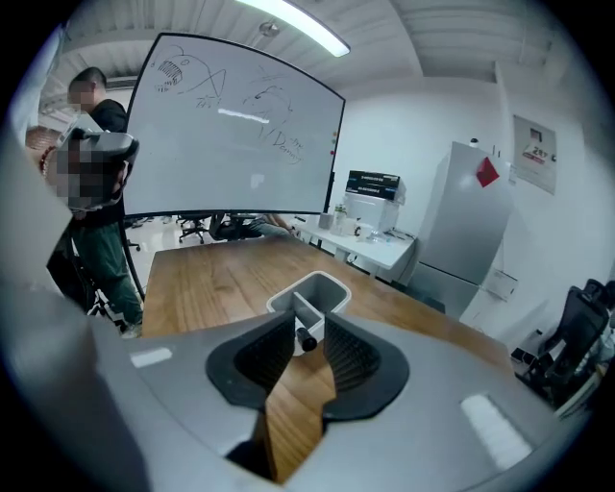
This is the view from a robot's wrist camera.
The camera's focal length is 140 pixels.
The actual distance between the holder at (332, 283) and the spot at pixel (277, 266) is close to 0.239 metres.
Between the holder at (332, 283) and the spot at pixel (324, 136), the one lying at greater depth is the spot at pixel (324, 136).
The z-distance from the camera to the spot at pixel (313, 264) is 0.511 metres.
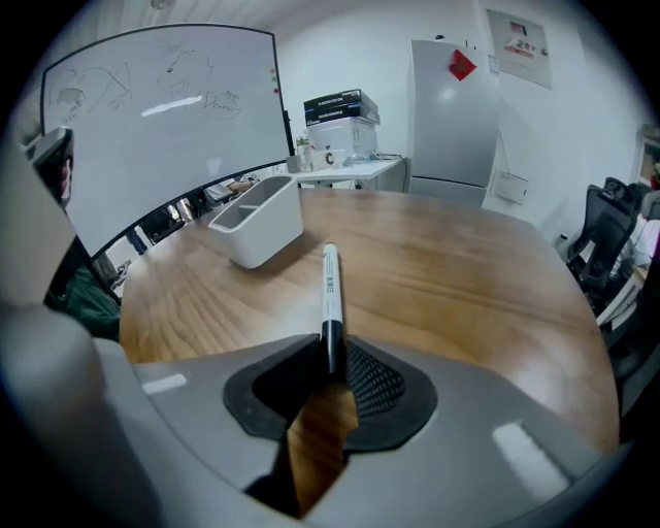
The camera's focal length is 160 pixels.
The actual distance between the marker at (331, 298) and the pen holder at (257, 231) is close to 0.120 metres.
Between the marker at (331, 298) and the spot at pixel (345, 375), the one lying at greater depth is the marker at (331, 298).
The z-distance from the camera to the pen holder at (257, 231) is 0.175 metres.
